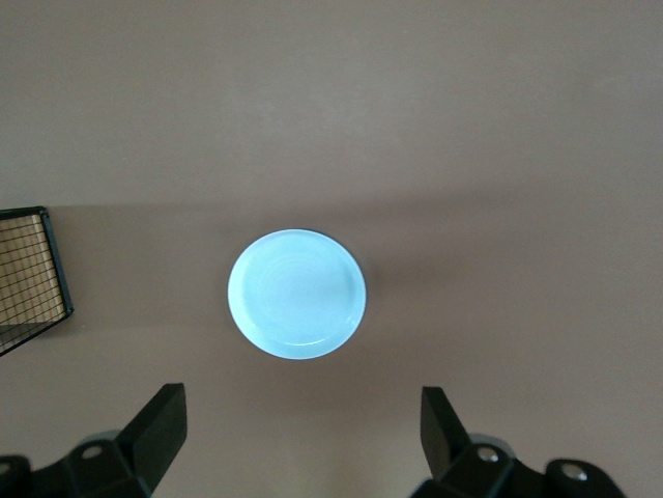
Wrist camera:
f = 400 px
larger camera distance the spot at pixel (293, 121) or the spot at pixel (494, 448) - The spot at pixel (293, 121).
depth at the spot at pixel (217, 341) - 574 millimetres.
the spot at pixel (64, 222) distance from lens - 539 millimetres.
distance the spot at pixel (553, 219) to the spot at pixel (64, 222) - 653 millimetres.
distance from the spot at pixel (217, 341) to the spot at pixel (96, 60) - 395 millimetres.
